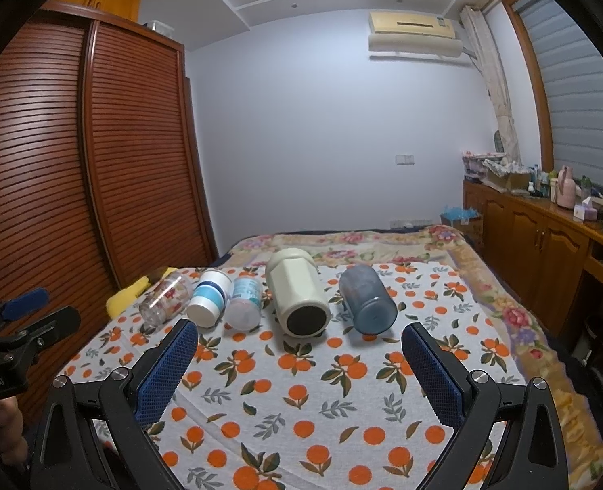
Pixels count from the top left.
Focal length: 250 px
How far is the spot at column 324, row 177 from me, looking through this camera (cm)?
220.9 cm.
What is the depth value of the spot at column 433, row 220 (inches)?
85.0 in.
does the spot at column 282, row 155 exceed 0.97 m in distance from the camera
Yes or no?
Yes.
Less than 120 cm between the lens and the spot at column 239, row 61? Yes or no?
No.
